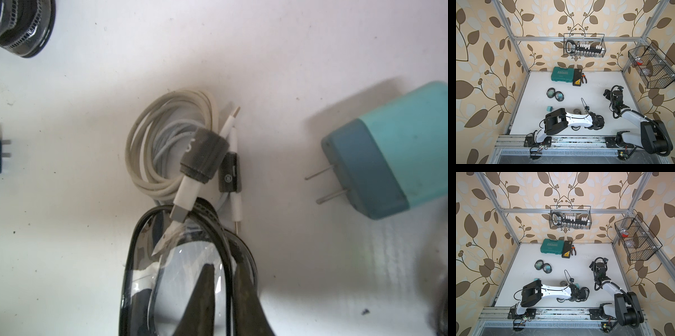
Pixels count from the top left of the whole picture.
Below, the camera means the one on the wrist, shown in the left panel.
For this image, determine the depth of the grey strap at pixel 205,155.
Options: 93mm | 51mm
93mm
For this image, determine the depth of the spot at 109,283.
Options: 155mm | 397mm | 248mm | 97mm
155mm
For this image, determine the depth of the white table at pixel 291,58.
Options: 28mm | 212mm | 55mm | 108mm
108mm
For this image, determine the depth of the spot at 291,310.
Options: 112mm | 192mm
112mm
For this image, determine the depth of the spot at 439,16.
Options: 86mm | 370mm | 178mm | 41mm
86mm
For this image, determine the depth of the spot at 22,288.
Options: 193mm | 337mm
193mm
